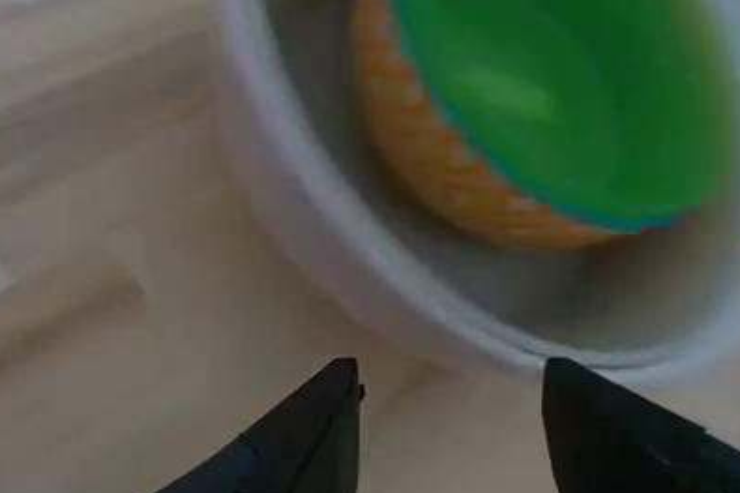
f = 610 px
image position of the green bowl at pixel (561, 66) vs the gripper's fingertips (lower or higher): higher
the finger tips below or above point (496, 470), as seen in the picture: above
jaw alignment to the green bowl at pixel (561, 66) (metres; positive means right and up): [0.046, 0.052]
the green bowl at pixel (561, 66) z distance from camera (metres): 0.220
